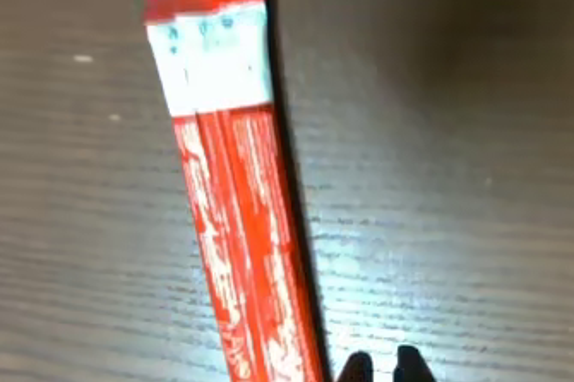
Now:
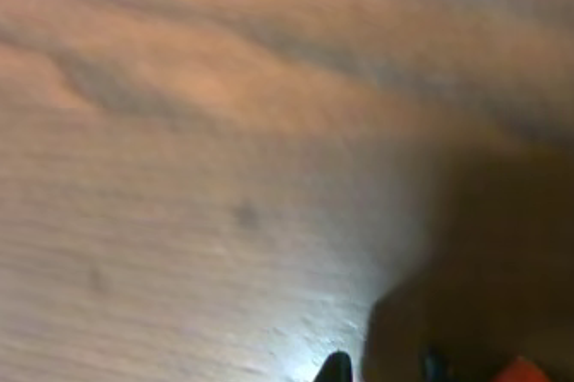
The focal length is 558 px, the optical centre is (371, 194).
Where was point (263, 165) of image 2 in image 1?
out of view
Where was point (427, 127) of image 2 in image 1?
out of view
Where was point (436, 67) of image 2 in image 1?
out of view
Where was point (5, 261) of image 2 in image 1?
out of view
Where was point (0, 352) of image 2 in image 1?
out of view
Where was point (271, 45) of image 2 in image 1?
out of view
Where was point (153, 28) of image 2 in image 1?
out of view
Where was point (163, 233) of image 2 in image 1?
out of view
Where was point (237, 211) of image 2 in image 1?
out of view
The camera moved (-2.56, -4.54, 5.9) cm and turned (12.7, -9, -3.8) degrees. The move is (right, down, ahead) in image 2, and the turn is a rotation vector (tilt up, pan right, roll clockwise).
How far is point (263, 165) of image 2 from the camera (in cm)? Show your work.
Same point in image 1: out of view, so can't triangulate
Depth by eye ≈ 10.9 cm
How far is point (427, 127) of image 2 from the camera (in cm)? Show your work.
Same point in image 1: out of view, so can't triangulate
Depth by eye ≈ 10.1 cm
